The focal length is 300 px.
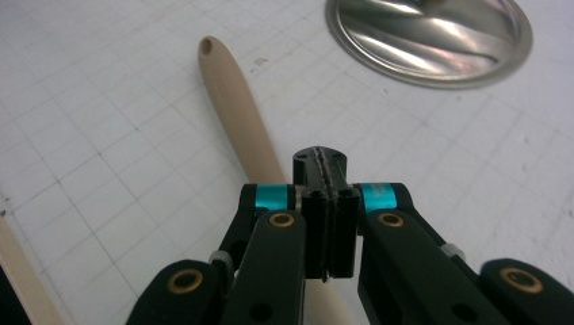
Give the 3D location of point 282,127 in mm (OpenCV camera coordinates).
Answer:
(-3, -20, 170)

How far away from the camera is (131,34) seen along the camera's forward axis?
0.212 metres

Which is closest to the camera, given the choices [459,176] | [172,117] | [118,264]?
[118,264]

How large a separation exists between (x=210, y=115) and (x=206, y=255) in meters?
0.081

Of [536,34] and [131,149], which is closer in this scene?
[131,149]

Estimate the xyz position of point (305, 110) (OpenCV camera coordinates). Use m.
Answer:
(0.011, -0.031, 0.176)

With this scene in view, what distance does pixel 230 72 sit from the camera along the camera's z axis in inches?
7.17

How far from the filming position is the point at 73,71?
19.4 centimetres

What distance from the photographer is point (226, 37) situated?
0.690ft

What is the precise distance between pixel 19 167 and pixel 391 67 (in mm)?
225

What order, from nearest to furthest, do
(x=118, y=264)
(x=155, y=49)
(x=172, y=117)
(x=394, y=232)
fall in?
(x=394, y=232), (x=118, y=264), (x=172, y=117), (x=155, y=49)

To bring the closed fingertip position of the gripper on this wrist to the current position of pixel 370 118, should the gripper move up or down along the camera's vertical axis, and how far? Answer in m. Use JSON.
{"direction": "up", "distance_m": 0.032}

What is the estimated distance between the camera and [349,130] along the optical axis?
6.66 inches

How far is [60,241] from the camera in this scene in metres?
0.138

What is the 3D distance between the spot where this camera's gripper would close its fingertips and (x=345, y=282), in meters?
0.045

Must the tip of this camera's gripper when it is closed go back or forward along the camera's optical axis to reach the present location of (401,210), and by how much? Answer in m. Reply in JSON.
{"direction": "back", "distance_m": 0.040}

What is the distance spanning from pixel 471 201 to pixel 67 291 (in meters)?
0.194

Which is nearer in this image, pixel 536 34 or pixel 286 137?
pixel 286 137

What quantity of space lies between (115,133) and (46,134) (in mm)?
40

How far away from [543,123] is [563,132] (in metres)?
0.011

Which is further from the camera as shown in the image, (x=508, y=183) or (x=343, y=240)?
(x=508, y=183)

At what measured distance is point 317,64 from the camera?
0.643ft

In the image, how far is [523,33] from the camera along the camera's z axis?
0.205m

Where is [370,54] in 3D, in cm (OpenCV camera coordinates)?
(5.6, -7.2, 19.6)

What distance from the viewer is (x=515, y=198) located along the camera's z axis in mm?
148

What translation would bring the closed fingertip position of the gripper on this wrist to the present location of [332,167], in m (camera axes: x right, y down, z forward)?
(0.004, -0.005, -0.030)

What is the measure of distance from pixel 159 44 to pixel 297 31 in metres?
0.099
